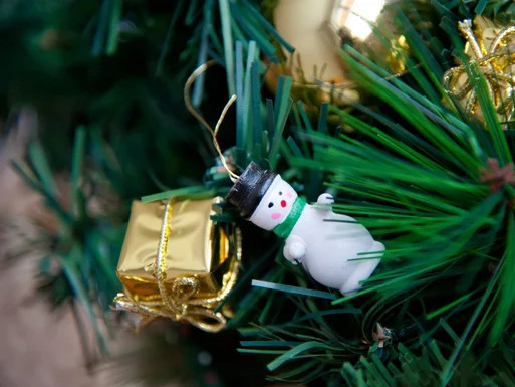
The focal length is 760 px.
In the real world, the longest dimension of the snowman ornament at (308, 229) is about four centimetres.
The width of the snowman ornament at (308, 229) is two centimetres.
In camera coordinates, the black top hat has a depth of twenty-one centimetres.
